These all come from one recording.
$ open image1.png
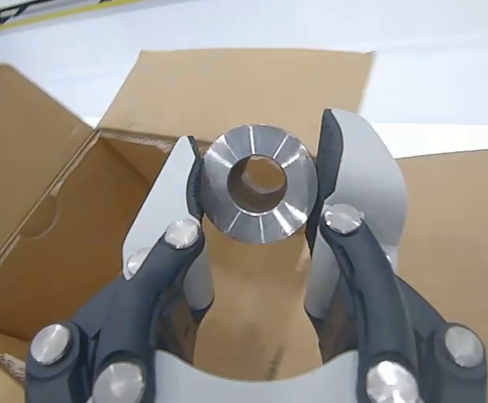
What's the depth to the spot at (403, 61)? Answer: 1.36m.
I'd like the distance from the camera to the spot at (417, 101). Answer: 1.24m.
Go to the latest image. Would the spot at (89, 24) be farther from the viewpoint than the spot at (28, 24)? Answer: No.
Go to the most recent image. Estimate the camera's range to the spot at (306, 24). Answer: 1.70m.
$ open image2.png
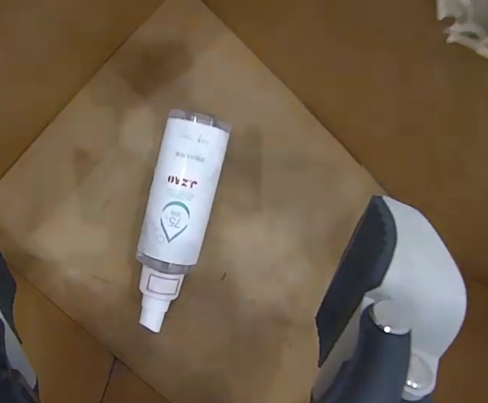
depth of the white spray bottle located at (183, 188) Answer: 0.21m.
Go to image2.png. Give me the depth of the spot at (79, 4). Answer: 0.16m.
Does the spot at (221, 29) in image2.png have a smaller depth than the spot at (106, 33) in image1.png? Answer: Yes.
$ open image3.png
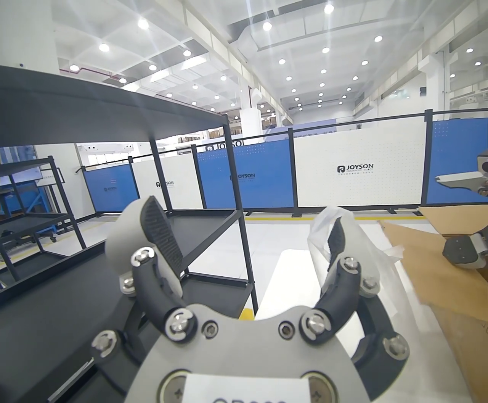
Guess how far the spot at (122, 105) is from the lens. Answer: 0.31m.
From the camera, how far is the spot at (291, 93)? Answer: 5.61m.
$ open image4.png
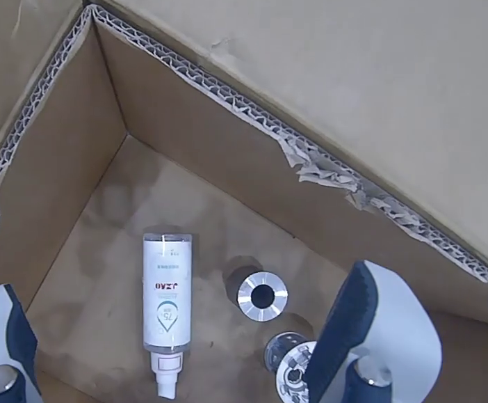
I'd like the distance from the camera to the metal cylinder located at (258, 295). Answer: 0.27m.
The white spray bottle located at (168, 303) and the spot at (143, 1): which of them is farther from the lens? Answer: The white spray bottle located at (168, 303).
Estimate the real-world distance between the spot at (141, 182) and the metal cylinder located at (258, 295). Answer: 0.14m.
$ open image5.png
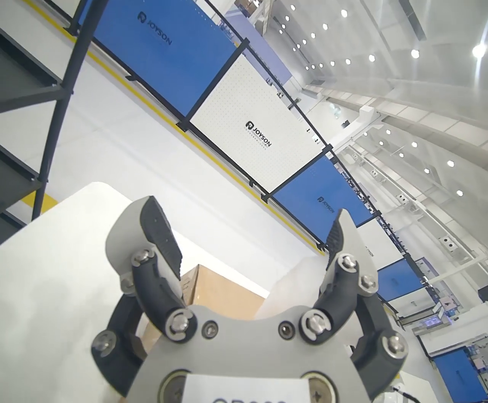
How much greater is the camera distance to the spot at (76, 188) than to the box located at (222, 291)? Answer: 0.59m.
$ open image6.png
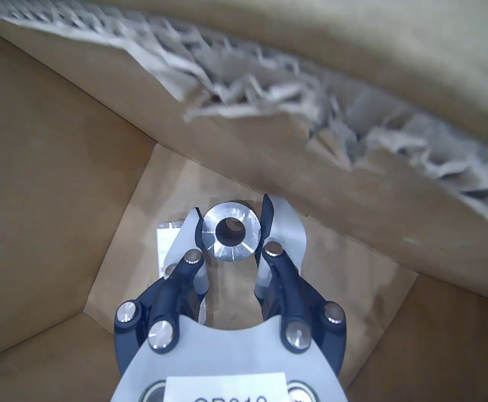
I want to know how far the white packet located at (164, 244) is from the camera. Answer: 0.16m.
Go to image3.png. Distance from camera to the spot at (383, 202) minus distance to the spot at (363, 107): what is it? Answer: -3.08m.
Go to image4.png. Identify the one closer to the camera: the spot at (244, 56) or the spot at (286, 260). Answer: The spot at (244, 56).
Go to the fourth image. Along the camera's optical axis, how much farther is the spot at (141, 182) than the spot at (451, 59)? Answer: 0.10m.
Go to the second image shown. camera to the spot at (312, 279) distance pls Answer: 0.28m.
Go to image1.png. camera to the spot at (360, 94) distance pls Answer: 0.32m.
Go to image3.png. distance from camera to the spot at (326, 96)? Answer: 5.39m.
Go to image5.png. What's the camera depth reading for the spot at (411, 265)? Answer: 3.32m.
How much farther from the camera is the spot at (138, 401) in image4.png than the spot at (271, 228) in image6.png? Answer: 0.17m.
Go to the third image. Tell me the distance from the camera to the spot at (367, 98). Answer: 5.21m.
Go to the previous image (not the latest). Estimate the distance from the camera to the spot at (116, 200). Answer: 0.48m.
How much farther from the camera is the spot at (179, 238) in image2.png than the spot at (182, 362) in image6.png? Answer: 0.16m.
